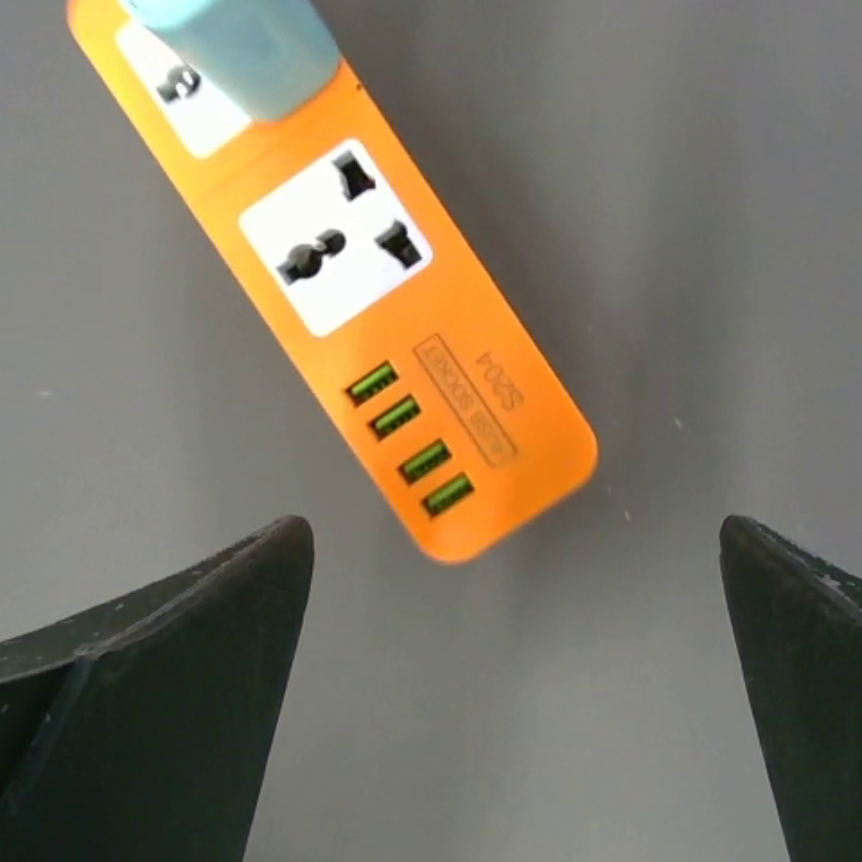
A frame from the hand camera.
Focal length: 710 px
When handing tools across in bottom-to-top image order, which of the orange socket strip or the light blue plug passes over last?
the light blue plug
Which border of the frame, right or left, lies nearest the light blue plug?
left
